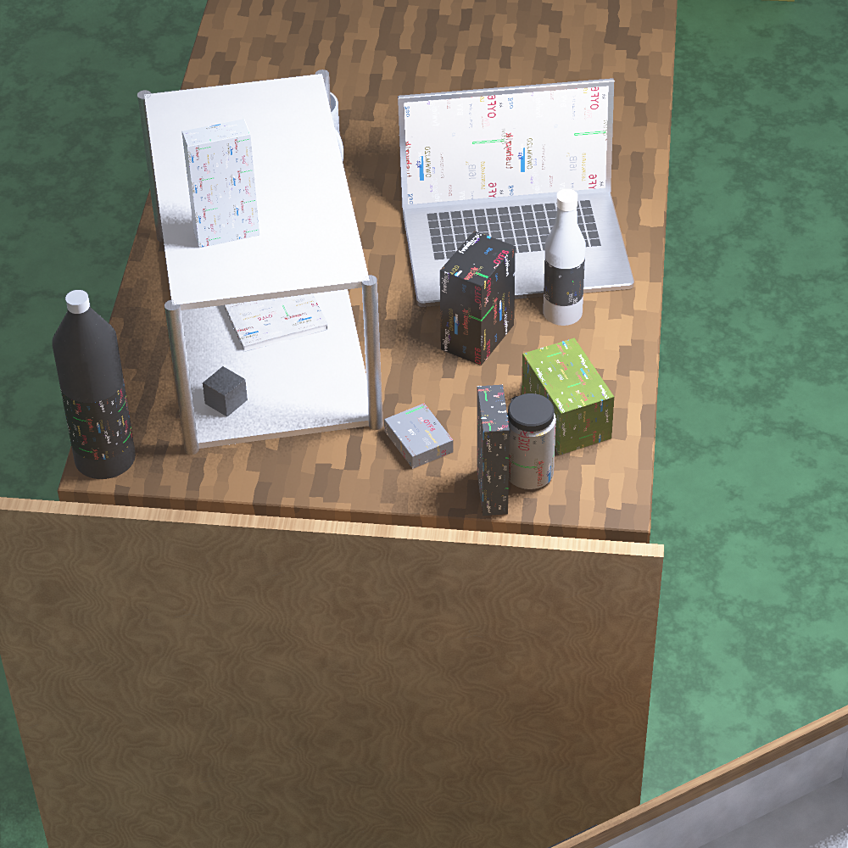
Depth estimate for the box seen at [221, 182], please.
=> about 2.97 metres
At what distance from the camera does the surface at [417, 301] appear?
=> about 3.36 metres
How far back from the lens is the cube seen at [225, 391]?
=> about 3.16 metres
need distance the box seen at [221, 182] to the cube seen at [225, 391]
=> about 0.34 metres
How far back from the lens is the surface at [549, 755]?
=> about 2.94 metres
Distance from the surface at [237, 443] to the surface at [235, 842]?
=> about 0.58 metres
